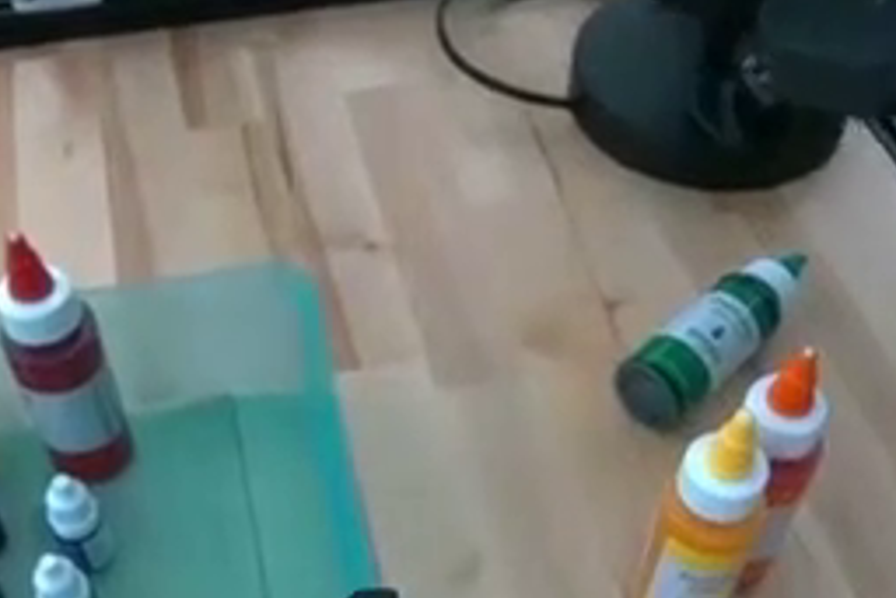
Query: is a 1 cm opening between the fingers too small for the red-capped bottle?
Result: yes
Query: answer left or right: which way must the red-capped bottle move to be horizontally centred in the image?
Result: right
